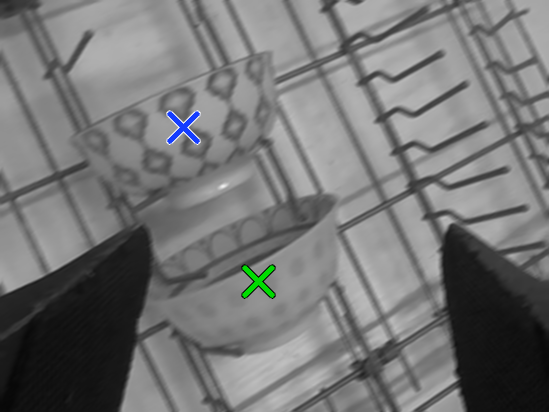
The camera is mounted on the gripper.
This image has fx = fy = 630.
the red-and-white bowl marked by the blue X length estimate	91 mm.
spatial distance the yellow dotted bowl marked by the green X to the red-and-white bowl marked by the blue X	79 mm.
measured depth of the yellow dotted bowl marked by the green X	292 mm.
